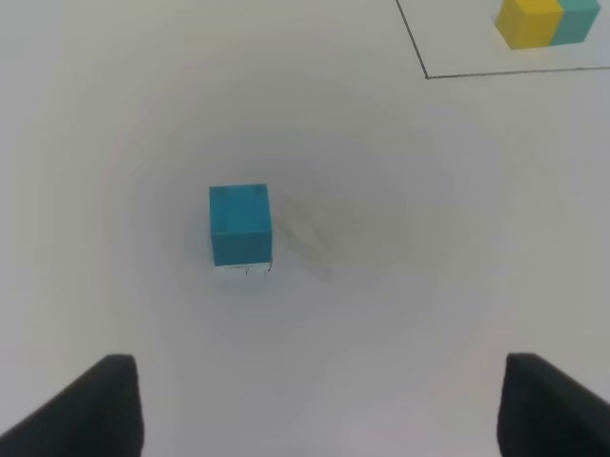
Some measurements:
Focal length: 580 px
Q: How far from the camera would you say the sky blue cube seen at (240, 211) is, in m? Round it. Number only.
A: 0.37
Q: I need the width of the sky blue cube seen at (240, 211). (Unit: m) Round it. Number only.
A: 0.04
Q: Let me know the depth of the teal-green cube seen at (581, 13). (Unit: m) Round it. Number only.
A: 0.52
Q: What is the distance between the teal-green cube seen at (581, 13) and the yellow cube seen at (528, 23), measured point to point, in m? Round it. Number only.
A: 0.05
